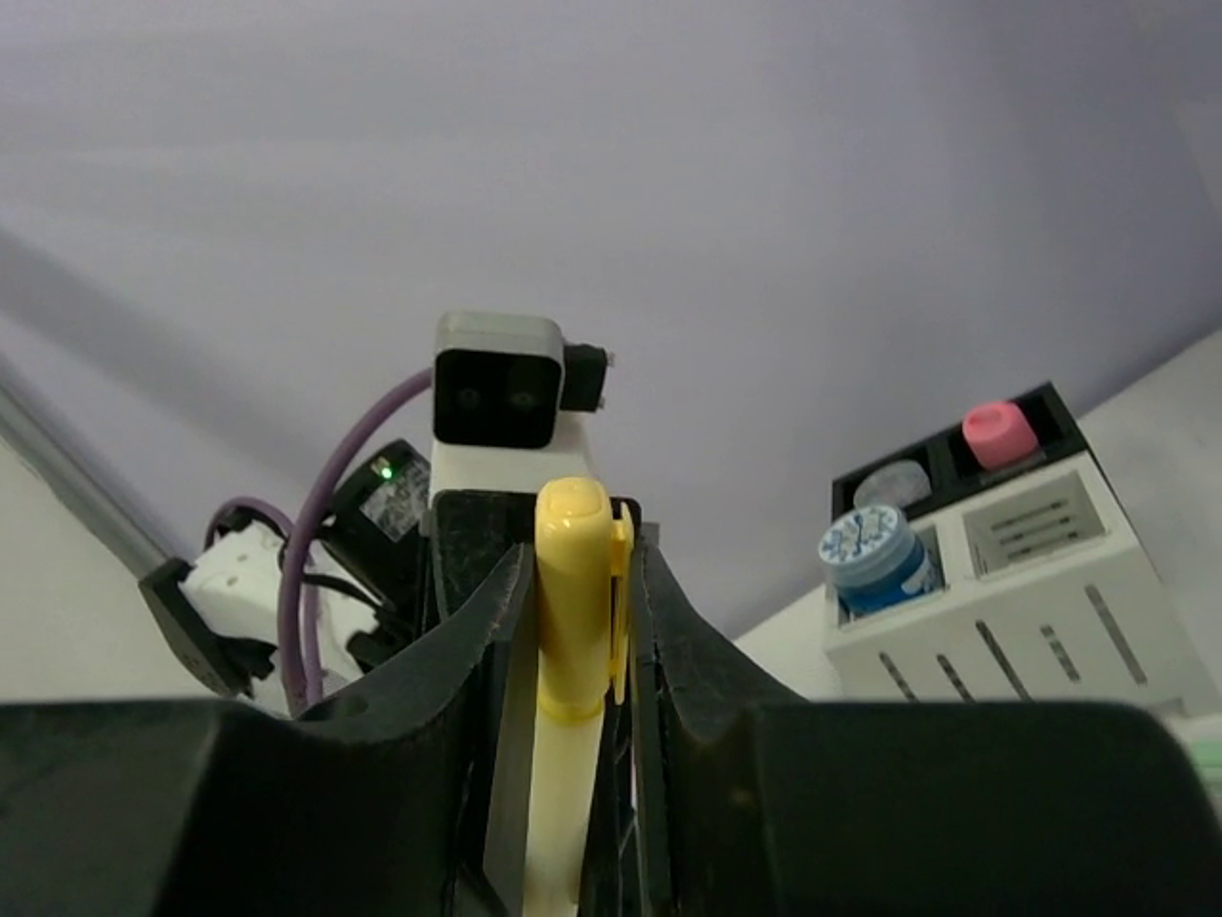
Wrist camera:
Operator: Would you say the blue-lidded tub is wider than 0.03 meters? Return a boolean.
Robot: True
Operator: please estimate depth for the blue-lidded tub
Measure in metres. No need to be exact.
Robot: 0.48 meters.
